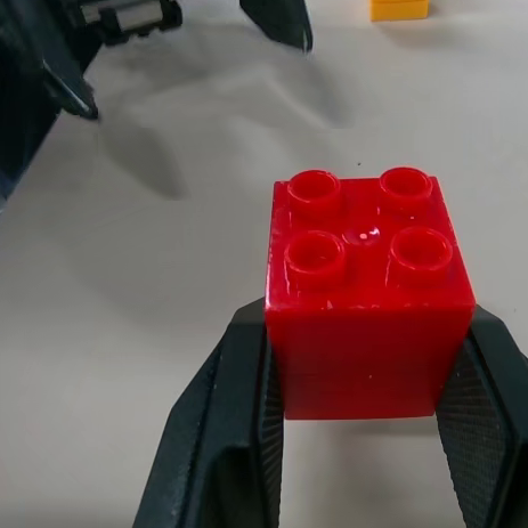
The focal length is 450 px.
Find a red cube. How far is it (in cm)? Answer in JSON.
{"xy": [371, 298], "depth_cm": 6.8}
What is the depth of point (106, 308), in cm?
14.0
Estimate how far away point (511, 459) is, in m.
0.060
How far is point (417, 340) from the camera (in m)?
0.072
